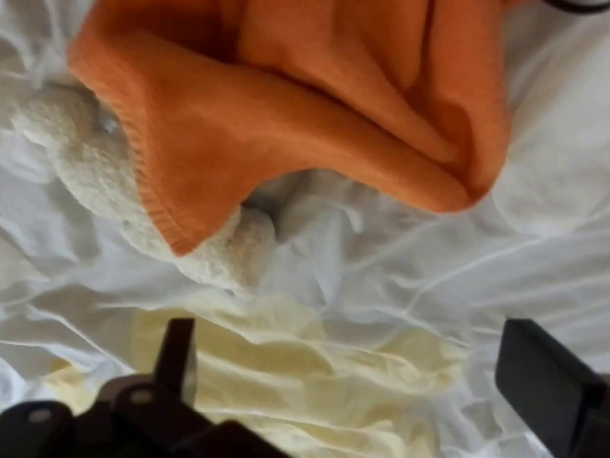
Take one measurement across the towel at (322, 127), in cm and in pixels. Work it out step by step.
Physical size ≈ 21.7 cm
Edge pixels: (122, 127), (510, 127)
Apparent size = 510 − 122 = 388 px
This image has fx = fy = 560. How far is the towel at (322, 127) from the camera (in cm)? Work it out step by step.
Distance = focal length × physical size ÷ apparent size = 560 × 21.7 ÷ 388 = 31.3 cm
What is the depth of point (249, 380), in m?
0.64
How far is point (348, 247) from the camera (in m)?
0.44
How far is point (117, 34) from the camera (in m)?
0.26
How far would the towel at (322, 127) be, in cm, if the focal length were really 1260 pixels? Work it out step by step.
Distance = focal length × physical size ÷ apparent size = 1260 × 21.7 ÷ 388 = 70.5 cm
